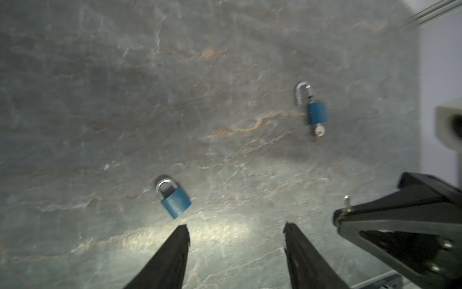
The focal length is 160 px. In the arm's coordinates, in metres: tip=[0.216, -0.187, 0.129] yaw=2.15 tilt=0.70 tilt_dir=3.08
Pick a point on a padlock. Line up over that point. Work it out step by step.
Padlock: at (177, 202)
Going straight down, the gripper lands at: (188, 194)
Error right in the picture ≈ -0.015 m
Error up in the picture ≈ -0.005 m
Picture right, in the arm's axes = (cos(yaw), sin(yaw)) = (cos(2.15), sin(2.15)) = (-0.547, 0.837)
Picture up, in the arm's axes = (-sin(yaw), cos(yaw)) = (-0.837, -0.547)
Move = error right × picture right + error up × picture up = -0.015 × (-0.547, 0.837) + (-0.005) × (-0.837, -0.547) = (0.012, -0.010) m
Target = tip + move = (0.216, -0.187) + (0.012, -0.010) = (0.228, -0.197) m
Length of the move = √(0.012² + (-0.010)²) = 0.016 m
Lined up before moving (within 0.02 m)? 0.016 < 0.02, so yes
